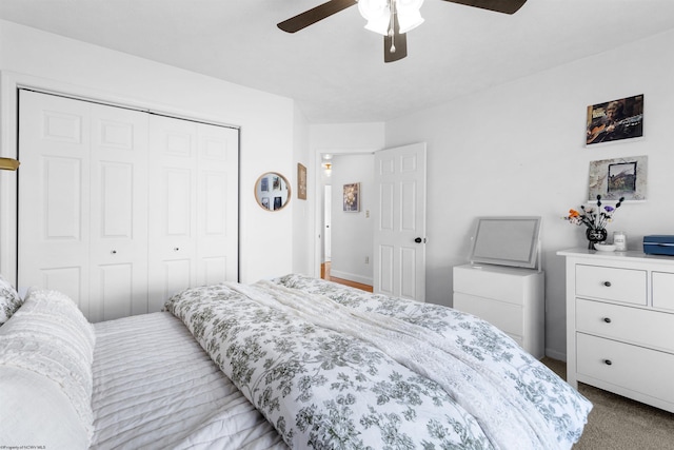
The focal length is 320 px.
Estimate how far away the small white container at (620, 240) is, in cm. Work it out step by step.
Edge pixels: (619, 231), (620, 251)
Physical span ~ 13.9 cm
Span in pixels = sqrt((620 - 619)**2 + (251 - 231)**2) = 20 px
Distance from the camera = focal length * physical span / span in pixels = 320 * 13.9 / 20 = 222.4 cm
